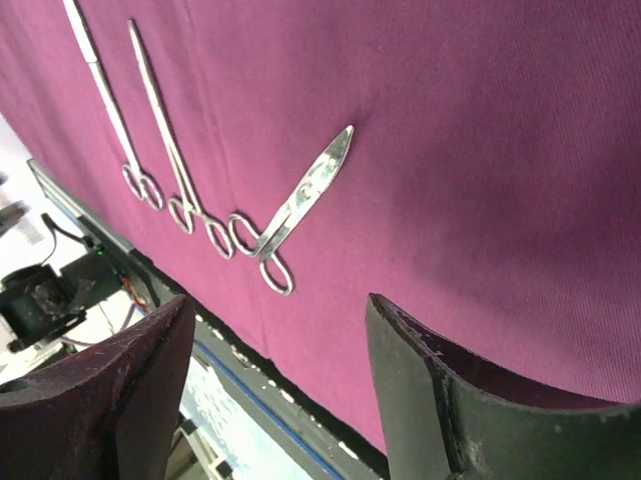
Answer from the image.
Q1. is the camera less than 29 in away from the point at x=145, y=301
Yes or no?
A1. Yes.

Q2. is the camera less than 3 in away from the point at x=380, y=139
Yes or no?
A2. No.

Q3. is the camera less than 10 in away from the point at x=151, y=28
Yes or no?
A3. Yes.

